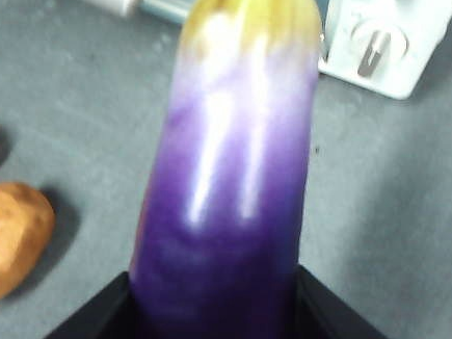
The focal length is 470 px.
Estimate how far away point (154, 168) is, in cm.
10.0
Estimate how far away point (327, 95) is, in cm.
38.4
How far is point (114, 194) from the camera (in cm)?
36.8
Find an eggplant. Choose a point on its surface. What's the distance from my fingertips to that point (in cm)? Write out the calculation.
Where the fingertips would meet: at (213, 284), depth ≈ 12.3 cm
Eggplant: at (216, 256), depth ≈ 8.9 cm
Forward = object depth − fingertip depth = 8.9 − 12.3 = -3.4 cm
Right of the fingertips ≈ 0.0 cm
Down from the fingertips ≈ -1.4 cm
Total distance = √(forward² + right² + down²) = √((-3.4)² + 0.0² + (-1.4)²) = 3.7 cm
